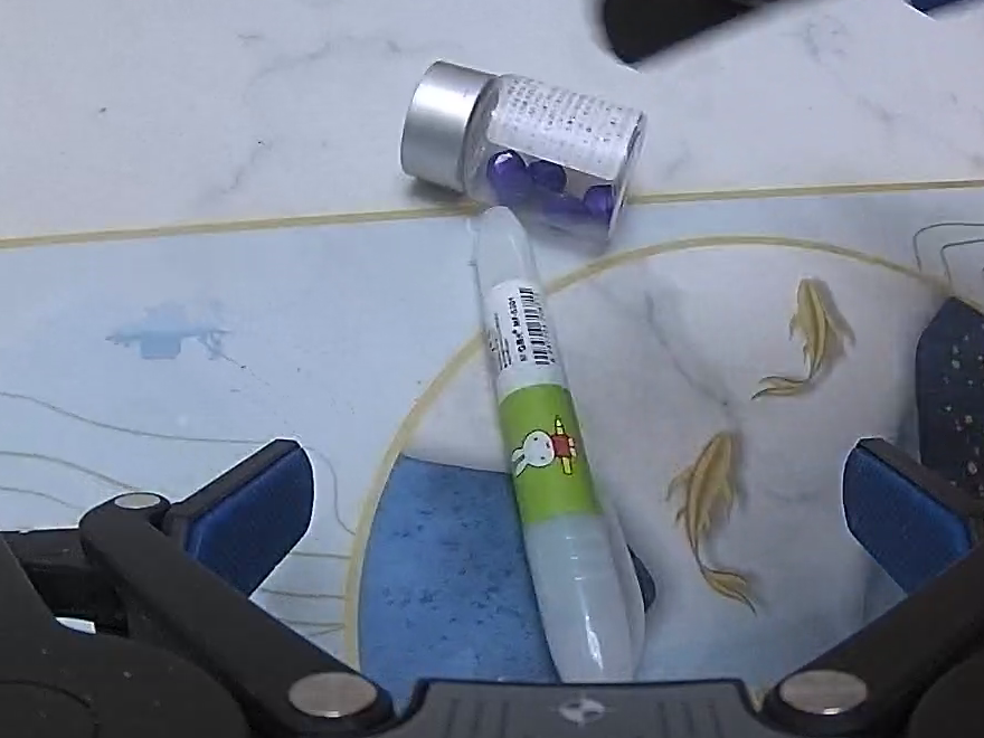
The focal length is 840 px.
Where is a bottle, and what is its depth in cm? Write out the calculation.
Location: (541, 151)
Edges: (408, 108), (627, 178)
Apparent span = sqrt((627 - 408)**2 + (178 - 108)**2) = 230 px
Physical span ~ 6.8 cm
Distance = focal length * physical span / apparent span = 840 * 6.8 / 230 = 24.8 cm
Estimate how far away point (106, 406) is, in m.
0.196
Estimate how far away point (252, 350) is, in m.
0.216
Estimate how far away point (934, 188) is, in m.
0.312
